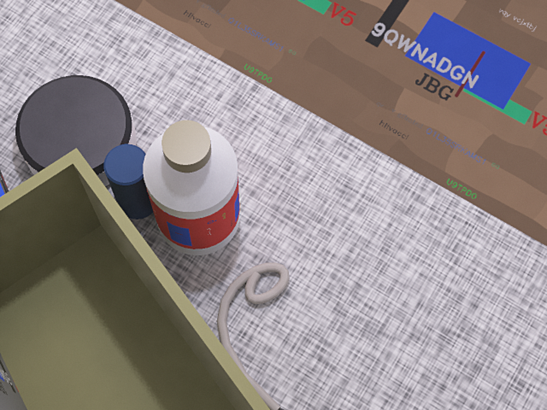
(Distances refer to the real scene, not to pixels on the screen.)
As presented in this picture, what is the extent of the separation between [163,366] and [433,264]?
0.208 meters

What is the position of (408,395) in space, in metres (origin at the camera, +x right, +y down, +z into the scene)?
(0.094, 0.132, 0.675)

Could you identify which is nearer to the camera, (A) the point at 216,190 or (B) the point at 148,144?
(A) the point at 216,190

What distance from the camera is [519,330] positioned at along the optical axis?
2.271 feet

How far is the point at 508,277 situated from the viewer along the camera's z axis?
706 mm

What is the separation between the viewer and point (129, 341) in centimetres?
68.2

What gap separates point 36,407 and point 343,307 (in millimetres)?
225

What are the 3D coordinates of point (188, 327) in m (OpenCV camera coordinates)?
(-0.052, 0.075, 0.596)

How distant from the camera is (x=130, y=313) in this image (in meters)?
0.689

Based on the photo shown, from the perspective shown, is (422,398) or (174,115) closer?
(422,398)

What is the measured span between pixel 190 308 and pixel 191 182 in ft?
0.275

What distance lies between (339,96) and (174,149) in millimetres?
1012

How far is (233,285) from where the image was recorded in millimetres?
691

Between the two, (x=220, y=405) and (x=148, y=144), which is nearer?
(x=220, y=405)

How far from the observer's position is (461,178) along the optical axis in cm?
153.2

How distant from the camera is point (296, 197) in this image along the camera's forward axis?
725 millimetres

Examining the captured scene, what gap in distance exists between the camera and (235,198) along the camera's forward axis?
65.5 cm
